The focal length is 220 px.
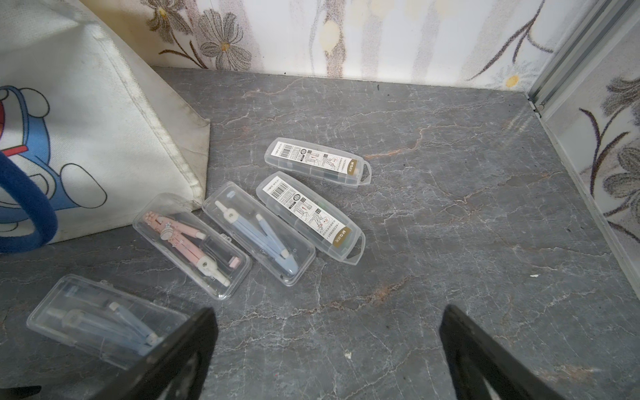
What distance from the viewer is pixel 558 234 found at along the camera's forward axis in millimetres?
255

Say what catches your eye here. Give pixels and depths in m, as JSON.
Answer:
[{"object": "canvas bag", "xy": [104, 114], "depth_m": 0.198}, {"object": "table", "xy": [450, 242], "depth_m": 0.252}]

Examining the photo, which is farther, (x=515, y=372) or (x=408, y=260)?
(x=408, y=260)

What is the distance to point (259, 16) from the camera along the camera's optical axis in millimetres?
395

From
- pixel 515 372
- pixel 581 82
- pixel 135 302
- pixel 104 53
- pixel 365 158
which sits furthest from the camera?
pixel 581 82

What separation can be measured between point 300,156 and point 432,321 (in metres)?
0.22

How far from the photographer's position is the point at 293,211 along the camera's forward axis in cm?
25.6

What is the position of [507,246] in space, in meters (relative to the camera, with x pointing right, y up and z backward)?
(0.202, -0.054, -0.249)

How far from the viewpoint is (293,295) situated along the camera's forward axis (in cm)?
22.5

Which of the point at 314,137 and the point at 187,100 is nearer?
the point at 314,137

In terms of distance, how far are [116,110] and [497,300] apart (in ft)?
1.28

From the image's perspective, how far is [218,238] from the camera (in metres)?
0.24

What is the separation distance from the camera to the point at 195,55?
1.509ft

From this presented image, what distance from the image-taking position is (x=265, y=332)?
0.684 ft

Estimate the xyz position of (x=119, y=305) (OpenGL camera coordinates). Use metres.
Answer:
(-0.201, -0.101, -0.221)

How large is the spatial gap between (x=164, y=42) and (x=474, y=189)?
0.60 meters

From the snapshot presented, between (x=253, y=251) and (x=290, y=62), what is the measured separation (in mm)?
363

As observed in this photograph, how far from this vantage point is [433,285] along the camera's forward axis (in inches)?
8.98
